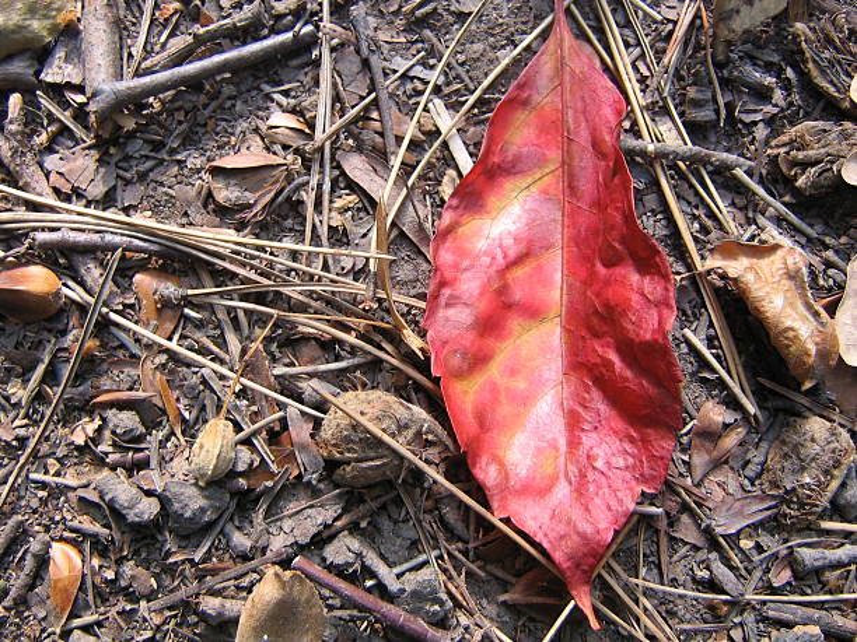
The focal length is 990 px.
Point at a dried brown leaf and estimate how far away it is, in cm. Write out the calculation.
Pixel: (782, 304)
Endpoints: (737, 241), (826, 369)
Span in pixels = √((826 − 737)² + (369 − 241)²) = 156 px
Real span ≈ 2.3 cm
Depth = focal length × real span / span in pixels = 990 × 2.3 / 156 = 14.6 cm
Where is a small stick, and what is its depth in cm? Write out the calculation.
Pixel: (186, 354)
Endpoints: (63, 293), (321, 416)
Span in pixels = √((321 − 63)² + (416 − 293)²) = 286 px
Real span ≈ 4.2 cm
Depth = focal length × real span / span in pixels = 990 × 4.2 / 286 = 14.5 cm
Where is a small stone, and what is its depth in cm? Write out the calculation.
Pixel: (807, 466)
Endpoints: (784, 519), (825, 421)
Span in pixels = √((825 − 784)² + (519 − 421)²) = 106 px
Real span ≈ 1.6 cm
Depth = focal length × real span / span in pixels = 990 × 1.6 / 106 = 14.9 cm
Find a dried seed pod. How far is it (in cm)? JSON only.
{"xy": [213, 451], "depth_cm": 13.7}
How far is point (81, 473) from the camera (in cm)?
14.1
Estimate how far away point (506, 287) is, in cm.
14.1
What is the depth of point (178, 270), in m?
0.15
